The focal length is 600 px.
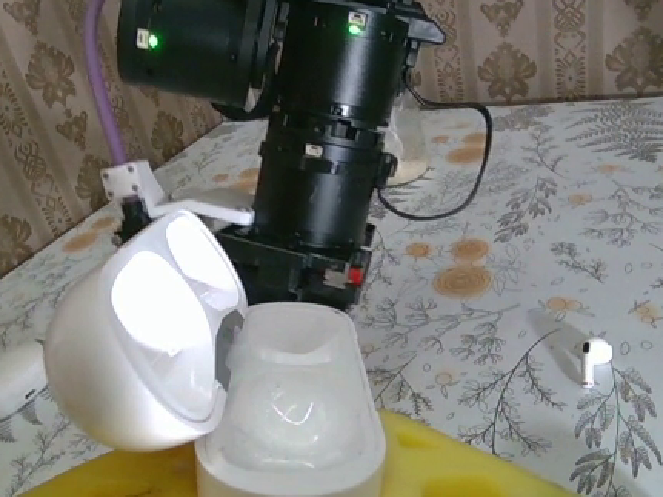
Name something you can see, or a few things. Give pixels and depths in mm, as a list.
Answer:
- charging case [289, 422]: 65 mm

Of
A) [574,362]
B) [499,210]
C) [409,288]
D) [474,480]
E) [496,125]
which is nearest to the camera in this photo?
[474,480]

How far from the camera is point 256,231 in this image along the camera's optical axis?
10.75 inches

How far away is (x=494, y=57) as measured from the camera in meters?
0.734

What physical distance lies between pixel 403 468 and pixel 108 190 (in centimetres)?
24.3

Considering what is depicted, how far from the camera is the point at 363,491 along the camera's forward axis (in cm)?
6.1

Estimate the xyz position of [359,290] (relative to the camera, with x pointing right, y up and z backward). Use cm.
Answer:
(1.2, -1.8, -26.9)

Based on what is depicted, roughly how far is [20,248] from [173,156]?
26.4 centimetres

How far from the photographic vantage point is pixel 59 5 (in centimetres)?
64.1

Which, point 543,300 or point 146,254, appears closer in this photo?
point 146,254

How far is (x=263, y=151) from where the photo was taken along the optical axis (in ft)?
0.913

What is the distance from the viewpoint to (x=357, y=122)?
0.261 m

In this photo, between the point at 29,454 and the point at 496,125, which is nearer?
the point at 29,454

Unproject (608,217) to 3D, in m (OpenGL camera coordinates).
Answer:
(0.205, 0.023, -0.462)

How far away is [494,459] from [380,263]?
39.5 centimetres

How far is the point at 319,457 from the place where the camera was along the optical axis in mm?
62

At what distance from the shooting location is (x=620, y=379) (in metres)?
0.328

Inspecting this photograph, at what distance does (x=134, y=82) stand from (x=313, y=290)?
12.2 centimetres
